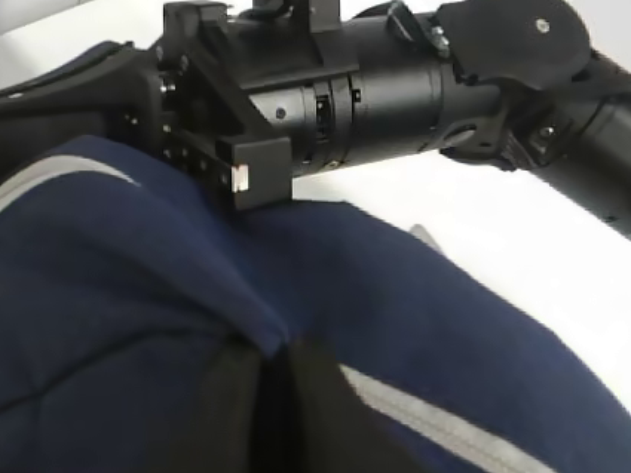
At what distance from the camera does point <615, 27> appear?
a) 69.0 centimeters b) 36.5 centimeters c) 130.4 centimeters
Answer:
a
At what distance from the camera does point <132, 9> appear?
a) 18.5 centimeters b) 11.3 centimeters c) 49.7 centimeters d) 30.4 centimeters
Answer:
c
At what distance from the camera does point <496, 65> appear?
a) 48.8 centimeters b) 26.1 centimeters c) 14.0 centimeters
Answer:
b
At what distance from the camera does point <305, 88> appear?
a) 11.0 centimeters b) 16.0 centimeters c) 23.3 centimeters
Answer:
c
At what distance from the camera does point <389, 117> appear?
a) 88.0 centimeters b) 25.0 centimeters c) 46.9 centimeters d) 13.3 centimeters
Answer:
b
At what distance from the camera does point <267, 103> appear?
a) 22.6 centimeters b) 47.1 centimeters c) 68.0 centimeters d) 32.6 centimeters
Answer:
a
